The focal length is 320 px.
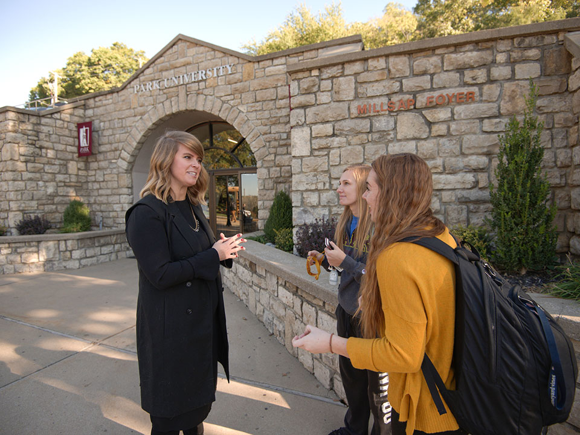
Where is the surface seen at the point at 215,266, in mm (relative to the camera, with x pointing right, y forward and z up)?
(-425, 1849, -277)

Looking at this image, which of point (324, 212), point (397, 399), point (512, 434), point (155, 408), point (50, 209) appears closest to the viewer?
point (512, 434)

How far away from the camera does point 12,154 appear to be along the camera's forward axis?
934cm

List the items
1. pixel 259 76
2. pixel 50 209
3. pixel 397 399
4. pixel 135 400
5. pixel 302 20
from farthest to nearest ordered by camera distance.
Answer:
pixel 302 20
pixel 50 209
pixel 259 76
pixel 135 400
pixel 397 399

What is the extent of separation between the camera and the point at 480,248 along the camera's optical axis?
3.70 meters

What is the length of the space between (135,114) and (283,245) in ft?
25.0

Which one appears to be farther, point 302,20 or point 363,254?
point 302,20

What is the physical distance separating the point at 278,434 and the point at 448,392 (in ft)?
5.50

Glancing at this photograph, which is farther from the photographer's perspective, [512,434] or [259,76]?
[259,76]

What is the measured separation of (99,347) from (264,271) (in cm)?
210

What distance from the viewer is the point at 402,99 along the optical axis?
4.70 m

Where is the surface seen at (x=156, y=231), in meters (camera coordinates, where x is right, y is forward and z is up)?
(-0.71, 1.72, -0.07)

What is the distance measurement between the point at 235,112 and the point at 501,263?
24.4 ft

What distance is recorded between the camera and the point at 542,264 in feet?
11.1

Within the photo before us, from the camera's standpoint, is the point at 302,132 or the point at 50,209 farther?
the point at 50,209

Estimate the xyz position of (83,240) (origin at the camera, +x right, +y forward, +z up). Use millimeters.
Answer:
(-5459, 8586, -615)

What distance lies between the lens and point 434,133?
4590 millimetres

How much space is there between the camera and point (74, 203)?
1003 centimetres

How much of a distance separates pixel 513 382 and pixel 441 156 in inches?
161

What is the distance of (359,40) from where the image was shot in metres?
7.24

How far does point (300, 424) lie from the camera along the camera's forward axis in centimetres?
245

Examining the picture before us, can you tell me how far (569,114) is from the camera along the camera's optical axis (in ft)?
13.4

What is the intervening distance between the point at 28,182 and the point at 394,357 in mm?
11938
